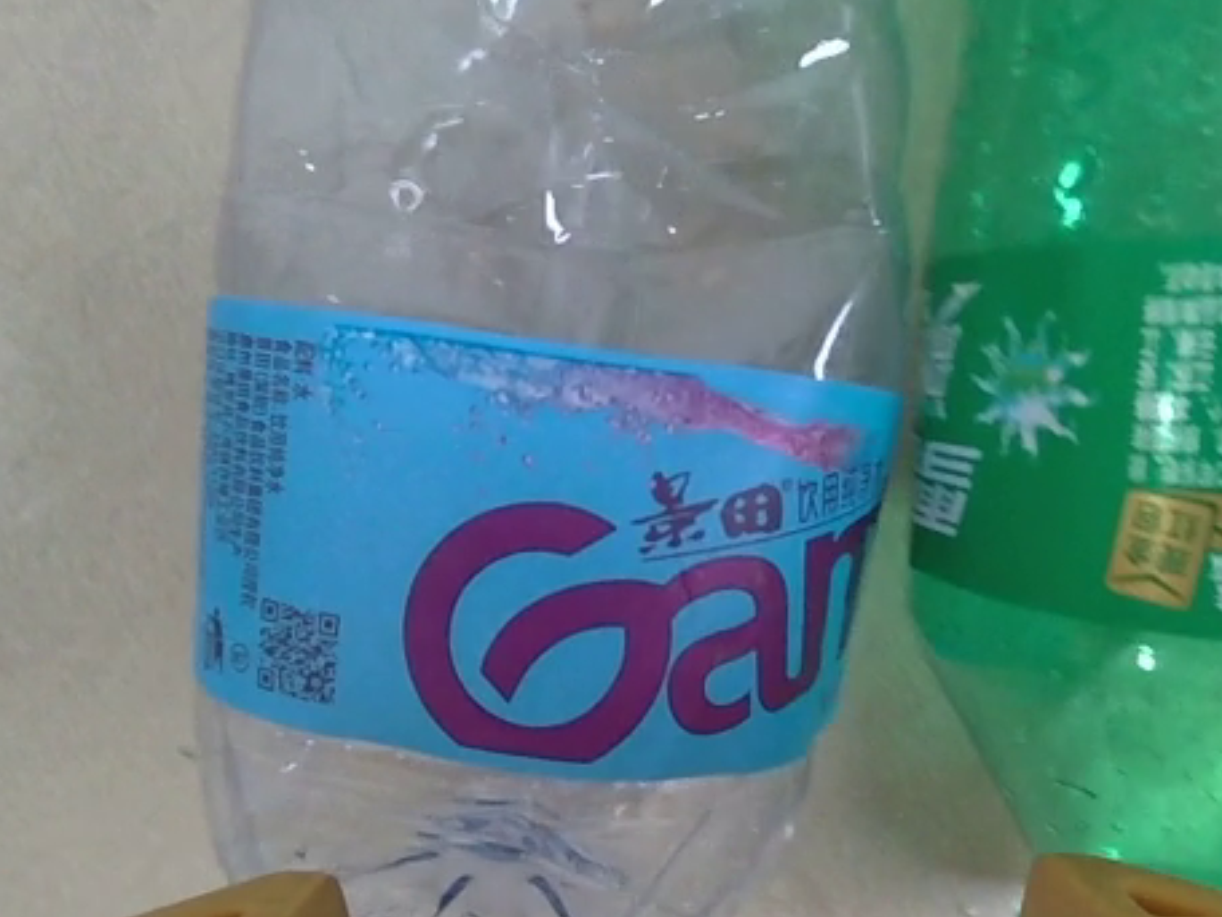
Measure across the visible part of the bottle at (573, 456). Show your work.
Actual size ≈ 6.5 cm
Opposite edges: (204, 443), (884, 468)
Apparent size = √((884 − 204)² + (468 − 443)²) = 680 px
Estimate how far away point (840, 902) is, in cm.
14.8
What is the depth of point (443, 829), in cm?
10.3
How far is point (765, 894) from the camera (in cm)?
14.8
